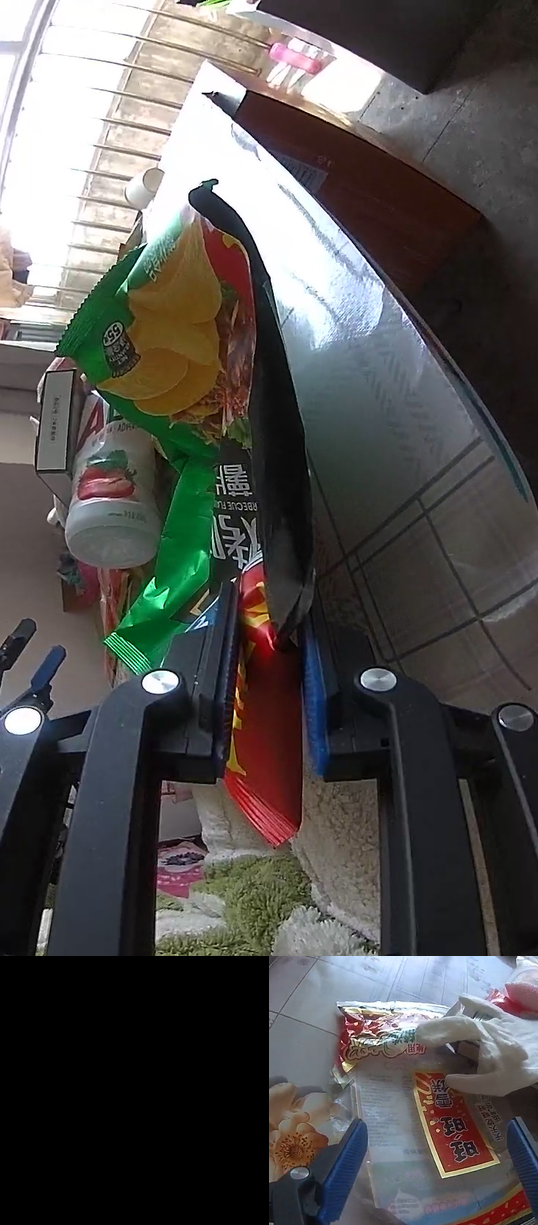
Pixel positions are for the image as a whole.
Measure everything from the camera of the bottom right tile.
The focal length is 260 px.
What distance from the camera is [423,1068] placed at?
237 mm

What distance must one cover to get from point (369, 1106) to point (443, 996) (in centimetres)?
18.4

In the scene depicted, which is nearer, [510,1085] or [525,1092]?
[510,1085]

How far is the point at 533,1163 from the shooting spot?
3.24 inches

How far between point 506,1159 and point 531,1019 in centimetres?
16.4

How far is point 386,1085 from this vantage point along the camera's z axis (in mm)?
219

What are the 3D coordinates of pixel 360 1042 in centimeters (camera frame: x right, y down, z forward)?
(-3.8, -4.1, 22.0)

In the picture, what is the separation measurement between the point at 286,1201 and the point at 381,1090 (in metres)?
0.153

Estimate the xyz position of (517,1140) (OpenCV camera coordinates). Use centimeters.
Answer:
(4.6, 2.2, 9.8)

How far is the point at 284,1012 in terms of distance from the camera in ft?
0.738

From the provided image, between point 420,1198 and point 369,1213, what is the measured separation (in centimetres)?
4.0

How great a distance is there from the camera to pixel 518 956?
463mm

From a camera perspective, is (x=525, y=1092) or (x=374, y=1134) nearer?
(x=374, y=1134)

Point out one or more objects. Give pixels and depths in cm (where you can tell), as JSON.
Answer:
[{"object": "white glove", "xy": [517, 1051], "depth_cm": 19.4}, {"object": "crumpled red wrapper", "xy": [378, 1043], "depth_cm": 22.4}, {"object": "flat clear-and-red snack wrapper", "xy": [454, 1148]}, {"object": "table", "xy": [285, 1026], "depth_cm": 21.9}]

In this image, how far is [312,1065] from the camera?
21.4 cm

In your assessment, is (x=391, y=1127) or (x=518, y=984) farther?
(x=518, y=984)

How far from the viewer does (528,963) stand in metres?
0.467

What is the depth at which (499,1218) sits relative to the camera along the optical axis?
0.560 ft
